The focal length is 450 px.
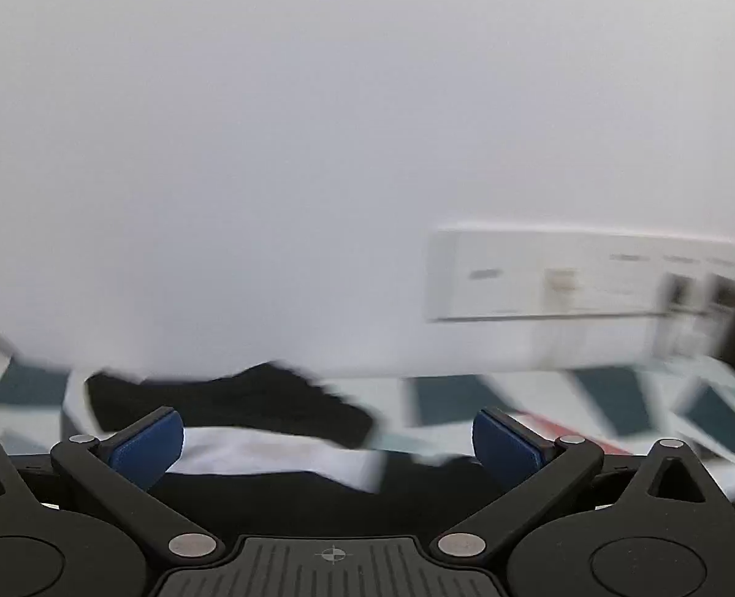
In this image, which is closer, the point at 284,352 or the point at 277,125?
the point at 277,125

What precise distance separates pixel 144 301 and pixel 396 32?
0.327 metres

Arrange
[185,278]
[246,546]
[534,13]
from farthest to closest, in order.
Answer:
[185,278] → [534,13] → [246,546]

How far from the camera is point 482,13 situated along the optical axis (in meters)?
0.315

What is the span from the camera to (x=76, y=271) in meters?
0.371

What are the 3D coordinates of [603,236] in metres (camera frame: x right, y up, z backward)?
(0.236, 0.062, -0.411)

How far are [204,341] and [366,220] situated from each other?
0.629 feet

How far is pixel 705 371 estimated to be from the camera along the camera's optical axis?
45.3 centimetres

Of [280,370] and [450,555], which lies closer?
[450,555]

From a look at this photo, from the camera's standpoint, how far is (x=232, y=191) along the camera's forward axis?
0.364 meters

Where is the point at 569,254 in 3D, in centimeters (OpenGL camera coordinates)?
(19.7, 4.3, -41.5)

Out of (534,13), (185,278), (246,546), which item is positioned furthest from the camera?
(185,278)

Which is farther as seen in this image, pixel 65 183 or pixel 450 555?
pixel 65 183

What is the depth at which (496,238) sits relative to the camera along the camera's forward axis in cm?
40.3

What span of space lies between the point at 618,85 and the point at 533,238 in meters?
0.176

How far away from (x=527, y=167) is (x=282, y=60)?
226 millimetres

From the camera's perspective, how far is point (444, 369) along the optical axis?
458mm

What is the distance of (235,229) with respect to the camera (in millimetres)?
378

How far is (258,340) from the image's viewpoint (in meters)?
0.425

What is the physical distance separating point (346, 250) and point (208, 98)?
0.575ft

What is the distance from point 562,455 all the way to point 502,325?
14.62 inches

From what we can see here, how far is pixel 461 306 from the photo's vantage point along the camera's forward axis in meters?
0.429

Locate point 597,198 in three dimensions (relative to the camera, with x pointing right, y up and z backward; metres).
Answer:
(0.223, 0.095, -0.396)
